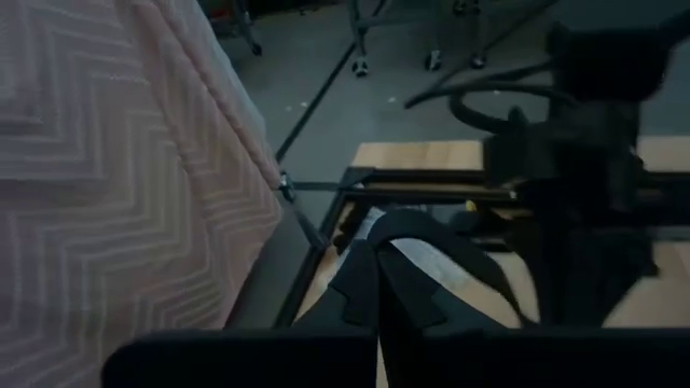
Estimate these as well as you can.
Between the point at (x=472, y=230) and the point at (x=106, y=198), the greater distance from the camera belongs to the point at (x=106, y=198).
The point at (x=265, y=218) has a depth from the camera of one hundred forty centimetres.
The picture puts the point at (x=287, y=99) at a depth of two hundred ninety centimetres.
Going straight from the point at (x=287, y=99) to the point at (x=74, y=51) covers two hundred seventeen centimetres.
From where the picture was taken, the point at (x=74, y=51) is about seventy-eight centimetres away.
From the lens, the point at (x=72, y=99) is about seventy-eight centimetres away.
Looking through the camera, the point at (x=473, y=31) is about two hundred ninety-four centimetres away.
